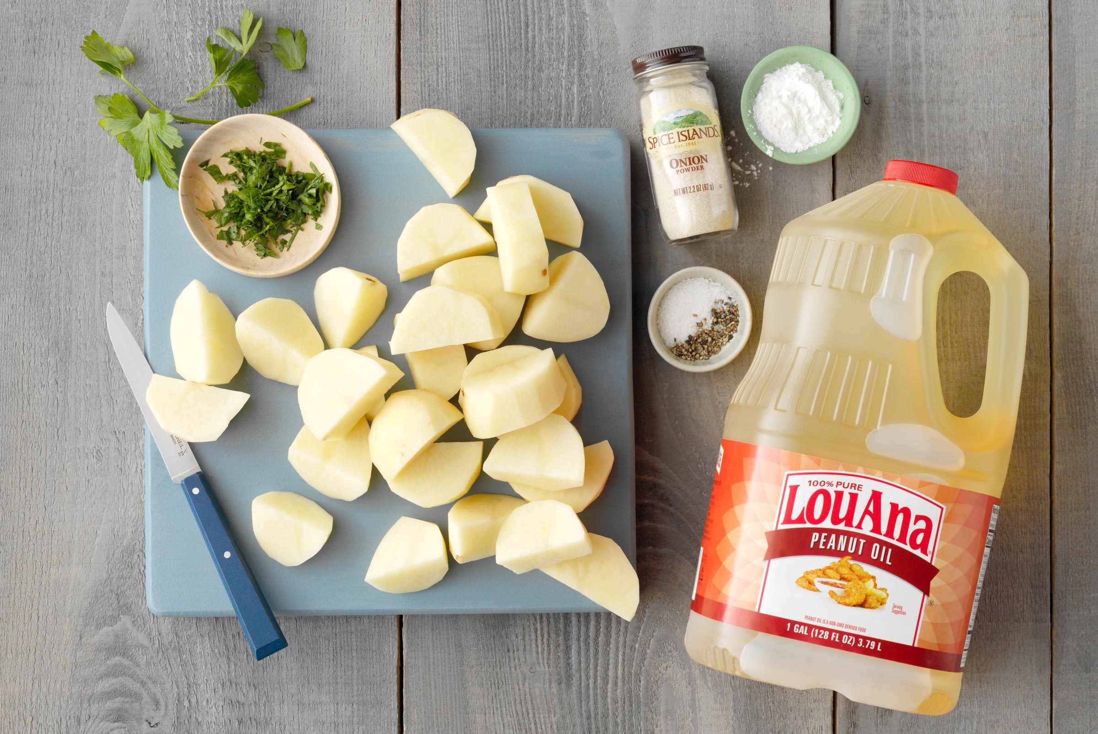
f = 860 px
Euclidean the fresh parsley sprig located at <159, 121>–the paring knife located at <199, 501> = 21.6 cm.
depth reading for the spice jar located at <685, 145> = 47.2 cm.
viewer distance to the paring knife located at <199, 501> = 48.8 cm.
d(the green ceramic bowl located at <830, 73>, the spice jar located at <685, 145>) = 10.4 cm.
the wooden bowl located at <212, 193> camera range = 49.5 cm.
farther-by the green ceramic bowl located at <830, 73> vs the peanut oil inside jug located at <861, 455> = 6.7 cm.
point <237, 45> or point <900, 487> farther away = Point <237, 45>.
depth reading for the fresh parsley sprig located at <159, 121> = 48.3 cm.
